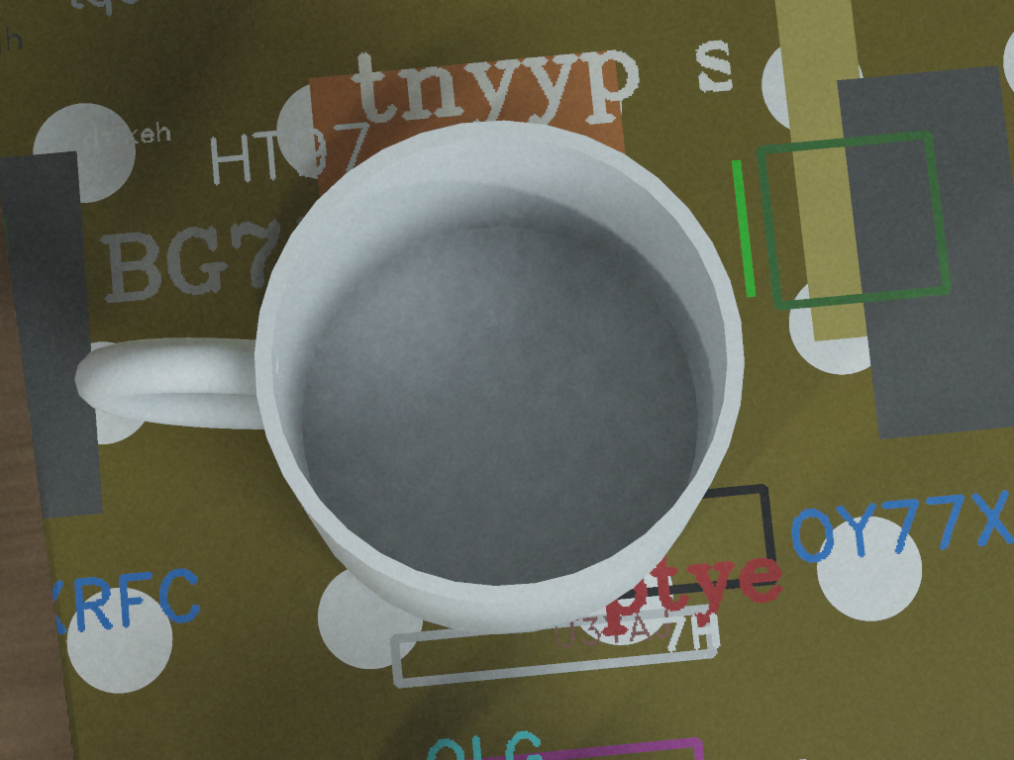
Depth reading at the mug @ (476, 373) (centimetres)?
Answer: 55.8 centimeters.
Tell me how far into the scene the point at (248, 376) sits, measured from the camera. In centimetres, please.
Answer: 49.3 centimeters.
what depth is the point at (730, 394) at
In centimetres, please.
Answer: 48.2 centimeters.
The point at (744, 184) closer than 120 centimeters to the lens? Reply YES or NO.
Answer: YES.
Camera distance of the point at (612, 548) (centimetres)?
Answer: 55.2 centimeters.
